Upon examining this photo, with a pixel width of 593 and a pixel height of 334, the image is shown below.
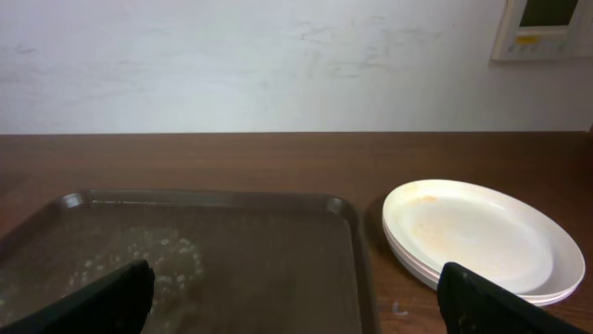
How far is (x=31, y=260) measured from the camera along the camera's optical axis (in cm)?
32.7

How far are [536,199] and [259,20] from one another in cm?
50.9

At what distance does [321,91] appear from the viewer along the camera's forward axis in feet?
1.927

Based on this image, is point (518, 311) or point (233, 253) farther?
point (233, 253)

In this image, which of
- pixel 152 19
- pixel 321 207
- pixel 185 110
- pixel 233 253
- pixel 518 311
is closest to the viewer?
pixel 518 311

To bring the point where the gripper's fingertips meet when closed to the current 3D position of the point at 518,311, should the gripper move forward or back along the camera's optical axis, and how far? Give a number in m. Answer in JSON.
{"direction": "back", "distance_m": 0.032}

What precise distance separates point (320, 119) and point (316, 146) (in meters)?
0.073

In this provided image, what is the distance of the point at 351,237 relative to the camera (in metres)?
0.349

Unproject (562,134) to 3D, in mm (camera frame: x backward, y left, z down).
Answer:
(-592, -536, -61)

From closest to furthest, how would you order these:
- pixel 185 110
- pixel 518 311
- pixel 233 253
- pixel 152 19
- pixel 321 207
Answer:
1. pixel 518 311
2. pixel 233 253
3. pixel 321 207
4. pixel 152 19
5. pixel 185 110

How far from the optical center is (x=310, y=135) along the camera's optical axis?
2.006 ft

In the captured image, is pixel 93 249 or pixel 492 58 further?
pixel 492 58

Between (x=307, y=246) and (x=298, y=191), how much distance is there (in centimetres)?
11.4

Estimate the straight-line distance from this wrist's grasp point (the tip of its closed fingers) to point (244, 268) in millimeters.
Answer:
233

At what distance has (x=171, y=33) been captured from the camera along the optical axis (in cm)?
53.9

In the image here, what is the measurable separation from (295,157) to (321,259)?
240mm

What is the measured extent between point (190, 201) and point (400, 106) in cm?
43.7

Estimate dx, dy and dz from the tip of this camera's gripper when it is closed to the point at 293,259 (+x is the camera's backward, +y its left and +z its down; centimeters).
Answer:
(-22.7, 0.0, 6.5)

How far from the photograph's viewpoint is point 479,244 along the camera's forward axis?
32.9cm

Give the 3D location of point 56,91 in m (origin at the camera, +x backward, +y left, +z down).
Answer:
(-0.592, 0.471, -0.148)

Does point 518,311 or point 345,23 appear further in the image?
point 345,23

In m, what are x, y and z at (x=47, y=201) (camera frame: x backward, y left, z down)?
(-0.429, 0.355, 0.052)

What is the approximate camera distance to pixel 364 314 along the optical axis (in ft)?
0.846

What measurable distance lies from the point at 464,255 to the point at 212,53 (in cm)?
50.8

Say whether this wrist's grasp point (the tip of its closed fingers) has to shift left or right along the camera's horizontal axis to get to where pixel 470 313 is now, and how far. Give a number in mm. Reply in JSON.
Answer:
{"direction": "right", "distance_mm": 47}

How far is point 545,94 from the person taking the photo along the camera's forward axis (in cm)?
58.5

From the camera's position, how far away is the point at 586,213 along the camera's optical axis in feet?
1.251
